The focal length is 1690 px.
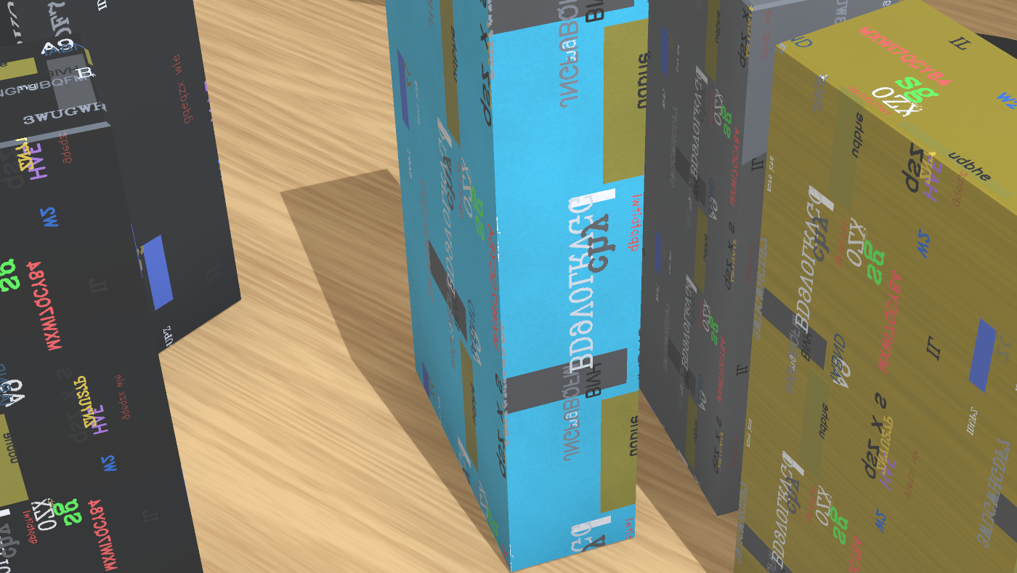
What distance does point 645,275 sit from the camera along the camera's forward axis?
500mm

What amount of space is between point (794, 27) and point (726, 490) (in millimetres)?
148

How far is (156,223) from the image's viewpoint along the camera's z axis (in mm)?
526

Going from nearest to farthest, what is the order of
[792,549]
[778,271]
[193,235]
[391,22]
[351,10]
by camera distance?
[778,271] < [792,549] < [391,22] < [193,235] < [351,10]

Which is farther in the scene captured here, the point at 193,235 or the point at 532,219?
the point at 193,235

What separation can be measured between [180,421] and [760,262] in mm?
216

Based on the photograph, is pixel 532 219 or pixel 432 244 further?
pixel 432 244

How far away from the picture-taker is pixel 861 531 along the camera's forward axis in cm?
38.9

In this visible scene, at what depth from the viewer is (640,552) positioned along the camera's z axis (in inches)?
18.81

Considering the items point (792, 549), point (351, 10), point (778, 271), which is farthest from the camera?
point (351, 10)

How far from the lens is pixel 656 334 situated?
50.3cm

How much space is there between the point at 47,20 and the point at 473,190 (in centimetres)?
13.8

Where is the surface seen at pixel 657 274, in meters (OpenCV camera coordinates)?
(0.043, -0.003, 0.489)

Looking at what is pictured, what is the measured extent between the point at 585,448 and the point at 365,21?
31.8cm

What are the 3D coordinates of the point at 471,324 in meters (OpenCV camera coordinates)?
(-0.010, 0.010, 0.447)

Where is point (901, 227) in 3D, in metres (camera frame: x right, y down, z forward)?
(0.078, -0.012, 0.336)

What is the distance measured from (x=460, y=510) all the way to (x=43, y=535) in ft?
0.45

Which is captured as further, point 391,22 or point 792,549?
point 391,22

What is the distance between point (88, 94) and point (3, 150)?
22 millimetres

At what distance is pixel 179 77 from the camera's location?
0.51 meters

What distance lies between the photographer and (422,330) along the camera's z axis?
0.51 metres

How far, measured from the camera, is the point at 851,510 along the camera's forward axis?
1.278 ft

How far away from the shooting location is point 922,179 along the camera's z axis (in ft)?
1.07
